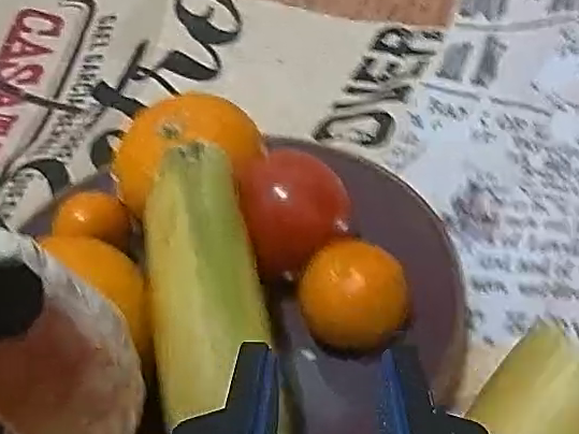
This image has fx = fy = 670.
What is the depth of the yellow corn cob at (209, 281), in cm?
20.9
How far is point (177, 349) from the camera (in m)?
0.185
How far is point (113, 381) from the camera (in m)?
0.165
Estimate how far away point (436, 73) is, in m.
0.352
